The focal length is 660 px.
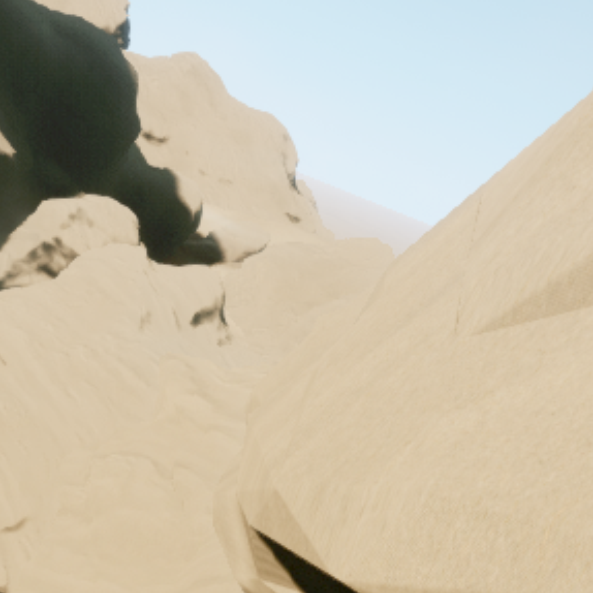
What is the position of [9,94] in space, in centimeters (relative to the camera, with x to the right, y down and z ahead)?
(-3114, -2119, 7240)

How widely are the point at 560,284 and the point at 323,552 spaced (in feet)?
5.76

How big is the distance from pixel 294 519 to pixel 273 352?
73303 mm

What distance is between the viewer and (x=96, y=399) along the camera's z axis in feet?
132

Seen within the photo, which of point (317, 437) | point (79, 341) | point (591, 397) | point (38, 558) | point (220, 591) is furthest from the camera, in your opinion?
point (79, 341)

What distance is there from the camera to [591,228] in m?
2.89

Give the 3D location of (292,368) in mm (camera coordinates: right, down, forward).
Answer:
(-61, 715, 6183)

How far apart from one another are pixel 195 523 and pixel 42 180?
217 ft

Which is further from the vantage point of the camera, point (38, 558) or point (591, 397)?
point (38, 558)

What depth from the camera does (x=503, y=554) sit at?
8.29 feet

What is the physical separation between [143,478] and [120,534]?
1.75 m

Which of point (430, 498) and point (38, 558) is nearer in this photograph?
point (430, 498)

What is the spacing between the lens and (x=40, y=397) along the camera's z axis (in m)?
39.3

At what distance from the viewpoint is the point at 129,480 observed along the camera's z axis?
18353mm

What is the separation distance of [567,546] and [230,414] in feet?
59.1

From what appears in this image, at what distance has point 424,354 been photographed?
11.7 feet

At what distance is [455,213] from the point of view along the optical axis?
15.0 feet

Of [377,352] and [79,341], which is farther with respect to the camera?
[79,341]

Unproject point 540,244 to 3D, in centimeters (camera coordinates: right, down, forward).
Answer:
(109, -21, 316)

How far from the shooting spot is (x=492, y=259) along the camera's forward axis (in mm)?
3484

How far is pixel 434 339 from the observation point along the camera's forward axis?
3.58 m

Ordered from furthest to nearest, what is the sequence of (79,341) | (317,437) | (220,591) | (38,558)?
(79,341) > (38,558) > (220,591) > (317,437)

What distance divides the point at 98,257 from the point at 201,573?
4252cm
